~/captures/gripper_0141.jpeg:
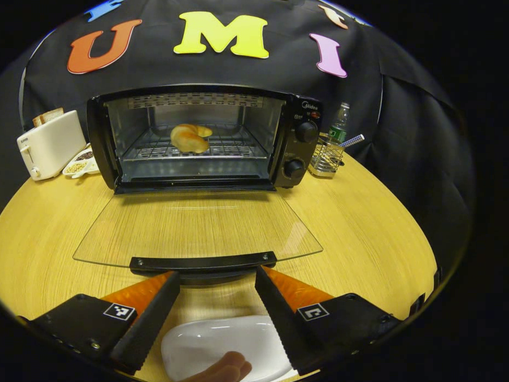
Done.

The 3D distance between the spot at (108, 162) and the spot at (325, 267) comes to 14.0in.
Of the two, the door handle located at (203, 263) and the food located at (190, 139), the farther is the food.
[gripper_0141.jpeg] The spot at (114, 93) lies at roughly 5.1in from the camera.
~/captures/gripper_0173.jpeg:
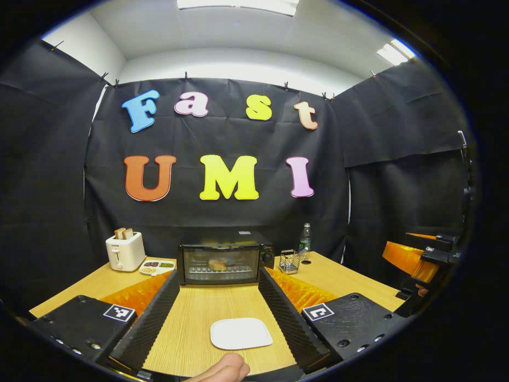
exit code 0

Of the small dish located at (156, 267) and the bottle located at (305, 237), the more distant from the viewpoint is the bottle.
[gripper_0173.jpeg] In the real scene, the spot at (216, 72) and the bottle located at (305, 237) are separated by 56.3in, point to point.
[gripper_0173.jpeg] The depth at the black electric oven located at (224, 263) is 21.3in.
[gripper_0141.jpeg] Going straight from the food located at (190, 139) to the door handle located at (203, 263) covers 7.7in.
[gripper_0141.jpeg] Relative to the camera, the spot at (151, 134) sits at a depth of 13.4in.
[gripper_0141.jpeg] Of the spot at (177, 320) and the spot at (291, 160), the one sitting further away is the spot at (291, 160).
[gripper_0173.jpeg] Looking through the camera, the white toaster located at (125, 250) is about 19.8in away.
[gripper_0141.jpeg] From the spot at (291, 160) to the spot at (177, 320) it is 11.2in.
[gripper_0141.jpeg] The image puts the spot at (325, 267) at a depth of 8.0in.
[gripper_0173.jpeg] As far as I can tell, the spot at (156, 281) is 4.0in from the camera.
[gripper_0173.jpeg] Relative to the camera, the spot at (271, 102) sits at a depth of 43.7in.
